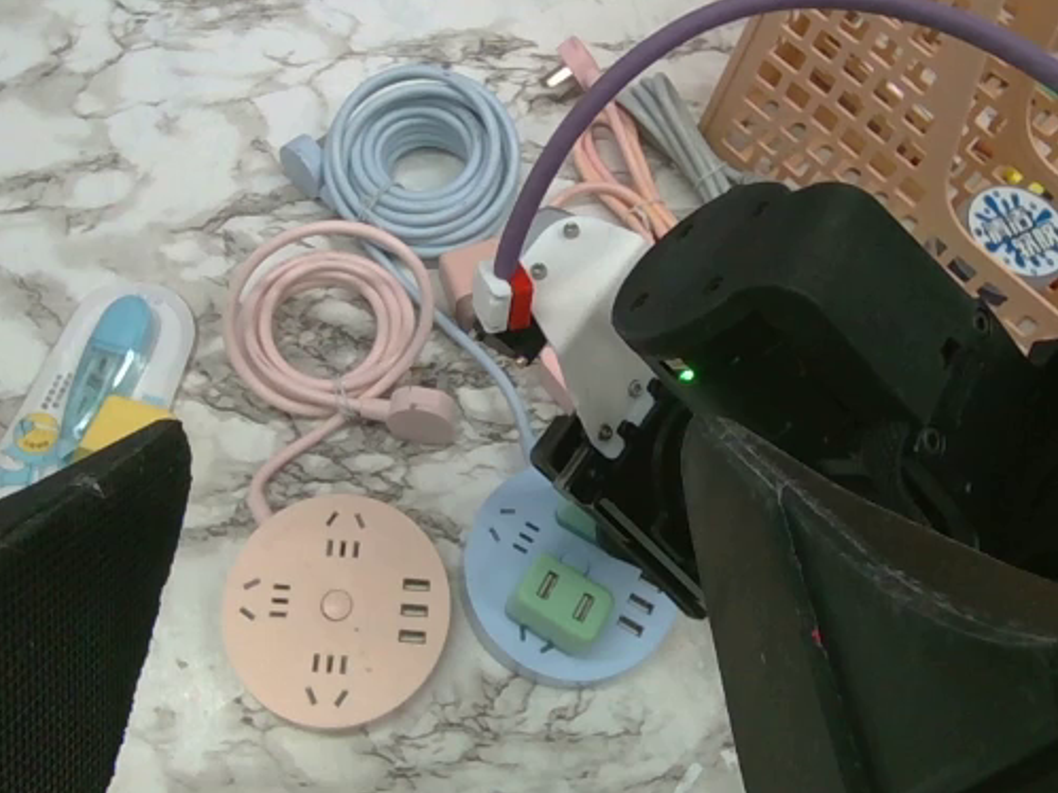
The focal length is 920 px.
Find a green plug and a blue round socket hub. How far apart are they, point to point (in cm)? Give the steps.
Green plug: pixel (556, 603), depth ≈ 39.8 cm
Blue round socket hub: pixel (520, 533), depth ≈ 45.7 cm
Difference in the image plane ≈ 2.1 cm
Depth difference = 45.7 − 39.8 = 5.9 cm
Straight-line distance = √(difference in the image plane² + depth difference²) = √(2.1² + 5.9²) = 6.3 cm
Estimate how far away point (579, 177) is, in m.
0.590
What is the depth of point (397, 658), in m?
0.425
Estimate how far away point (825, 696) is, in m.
0.093
